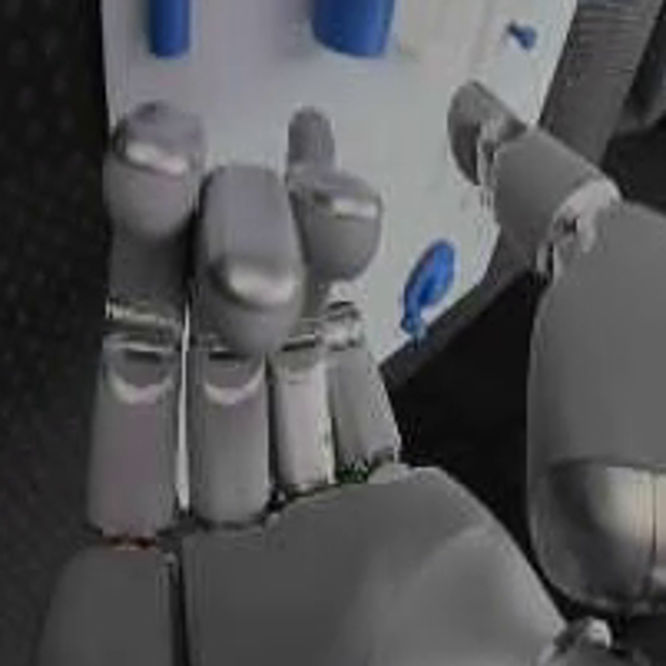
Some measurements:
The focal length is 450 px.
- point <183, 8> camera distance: 0.116 m
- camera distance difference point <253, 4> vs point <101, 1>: 0.034 m
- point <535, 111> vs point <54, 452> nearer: point <54, 452>
